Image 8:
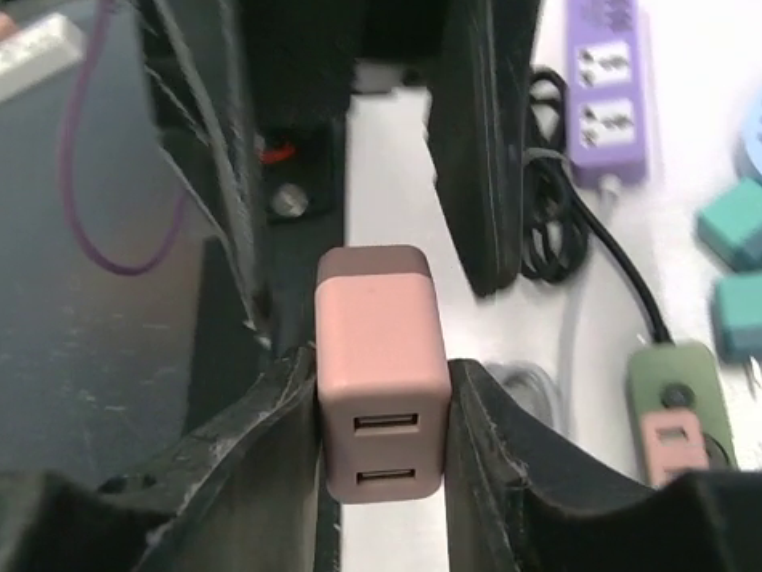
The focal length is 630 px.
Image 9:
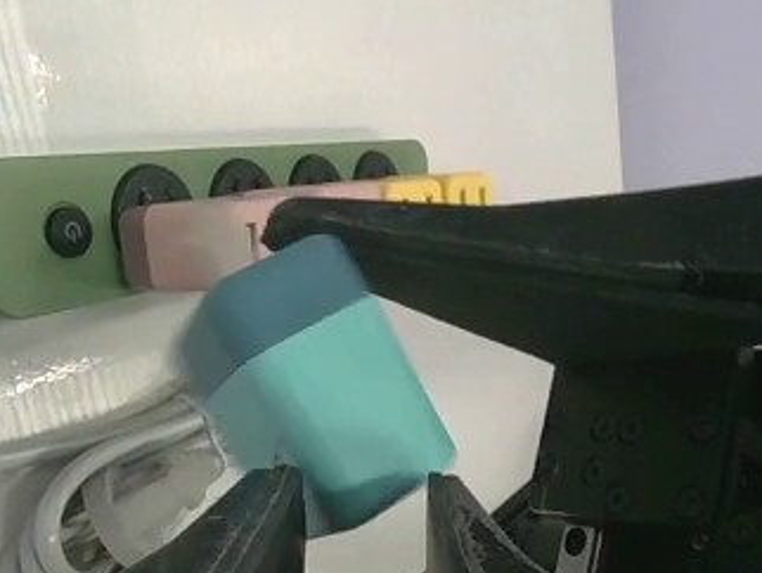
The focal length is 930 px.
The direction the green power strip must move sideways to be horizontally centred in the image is right.
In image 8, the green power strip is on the right.
